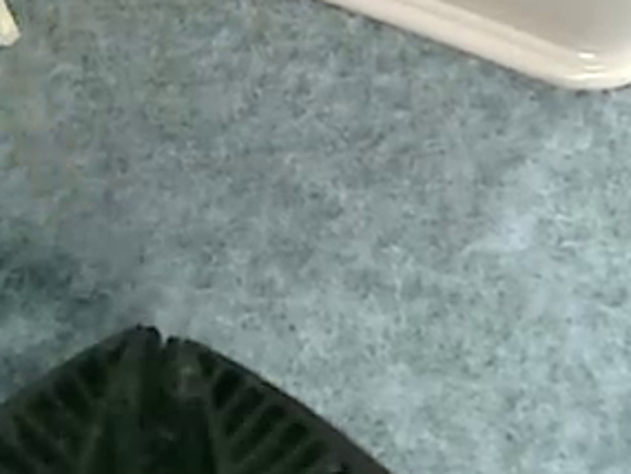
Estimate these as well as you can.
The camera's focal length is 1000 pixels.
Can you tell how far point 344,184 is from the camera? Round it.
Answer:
Around 17 centimetres
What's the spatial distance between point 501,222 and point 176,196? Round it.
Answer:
Around 5 centimetres
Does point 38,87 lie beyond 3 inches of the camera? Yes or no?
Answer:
Yes
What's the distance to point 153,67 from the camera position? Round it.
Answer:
Around 17 centimetres
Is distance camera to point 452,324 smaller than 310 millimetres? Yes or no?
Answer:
Yes
